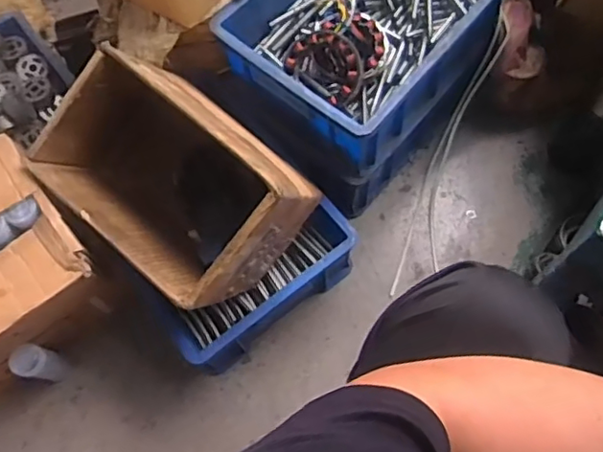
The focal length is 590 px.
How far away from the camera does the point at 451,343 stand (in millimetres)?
471

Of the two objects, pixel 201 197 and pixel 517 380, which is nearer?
pixel 517 380

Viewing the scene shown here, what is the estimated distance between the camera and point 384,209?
1.067m

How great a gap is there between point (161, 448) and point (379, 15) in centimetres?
78.0

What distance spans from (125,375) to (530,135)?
0.839 meters

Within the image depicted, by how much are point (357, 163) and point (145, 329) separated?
0.439 m

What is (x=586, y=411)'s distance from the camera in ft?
1.212

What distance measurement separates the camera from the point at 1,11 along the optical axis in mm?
1129

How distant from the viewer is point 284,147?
3.291ft

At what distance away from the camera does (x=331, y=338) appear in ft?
3.215

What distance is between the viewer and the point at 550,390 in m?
0.376

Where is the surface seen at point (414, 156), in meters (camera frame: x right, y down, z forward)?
(0.215, -0.132, 1.094)

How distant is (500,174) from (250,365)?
0.579 meters

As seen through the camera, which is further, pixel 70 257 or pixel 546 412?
pixel 70 257

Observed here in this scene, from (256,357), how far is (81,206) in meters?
0.376

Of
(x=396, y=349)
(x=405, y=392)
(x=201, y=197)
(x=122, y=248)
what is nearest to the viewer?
(x=405, y=392)

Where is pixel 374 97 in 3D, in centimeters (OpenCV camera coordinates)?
(11.9, -20.9, 93.8)

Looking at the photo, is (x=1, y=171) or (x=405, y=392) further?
(x=1, y=171)

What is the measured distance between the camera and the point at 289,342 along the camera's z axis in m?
0.977

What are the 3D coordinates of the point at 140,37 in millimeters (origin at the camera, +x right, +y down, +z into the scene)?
(-235, -277, 871)

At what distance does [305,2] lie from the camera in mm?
965

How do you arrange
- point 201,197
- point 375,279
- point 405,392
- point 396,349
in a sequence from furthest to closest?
point 375,279, point 201,197, point 396,349, point 405,392

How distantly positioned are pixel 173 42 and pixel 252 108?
174mm
